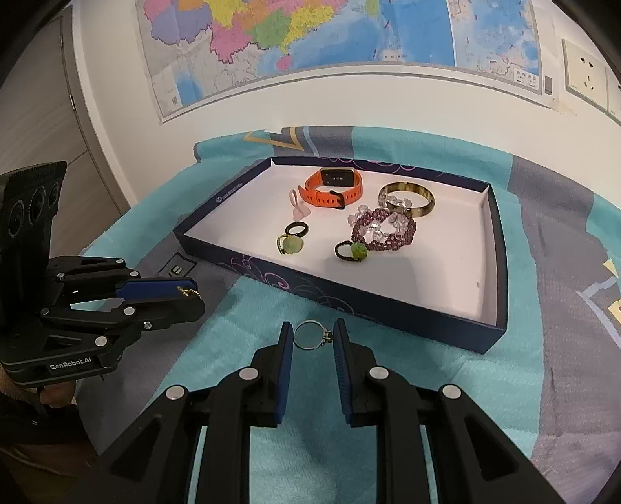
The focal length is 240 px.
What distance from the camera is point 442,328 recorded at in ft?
0.39

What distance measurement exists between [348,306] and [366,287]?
0.03 meters

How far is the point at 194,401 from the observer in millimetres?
65

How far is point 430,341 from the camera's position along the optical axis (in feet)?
0.43

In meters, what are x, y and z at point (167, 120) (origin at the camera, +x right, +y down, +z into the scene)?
(-0.443, -0.418, 0.572)

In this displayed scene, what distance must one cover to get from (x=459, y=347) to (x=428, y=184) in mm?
188

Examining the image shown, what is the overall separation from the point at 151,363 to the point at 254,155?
438mm

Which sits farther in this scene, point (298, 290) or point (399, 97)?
point (399, 97)

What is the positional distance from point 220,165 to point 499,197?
0.50 meters

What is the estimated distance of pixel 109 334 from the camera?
8.3 centimetres

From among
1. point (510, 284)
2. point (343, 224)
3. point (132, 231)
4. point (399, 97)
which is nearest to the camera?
point (510, 284)

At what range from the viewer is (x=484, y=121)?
23.7 cm

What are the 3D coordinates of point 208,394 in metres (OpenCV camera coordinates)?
(-0.037, 0.050, 0.069)

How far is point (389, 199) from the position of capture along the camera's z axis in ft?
0.76

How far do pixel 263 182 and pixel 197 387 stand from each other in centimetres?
27.4

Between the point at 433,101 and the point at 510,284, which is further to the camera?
the point at 433,101

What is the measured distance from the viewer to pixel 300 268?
19.7cm

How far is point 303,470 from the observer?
0.286ft

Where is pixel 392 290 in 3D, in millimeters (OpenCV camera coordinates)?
(60, 27, 165)

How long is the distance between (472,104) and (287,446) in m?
0.42

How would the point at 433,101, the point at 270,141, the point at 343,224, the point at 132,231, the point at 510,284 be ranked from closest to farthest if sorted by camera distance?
the point at 510,284
the point at 343,224
the point at 433,101
the point at 132,231
the point at 270,141

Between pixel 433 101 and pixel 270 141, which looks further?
pixel 270 141

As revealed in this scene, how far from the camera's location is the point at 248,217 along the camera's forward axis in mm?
271
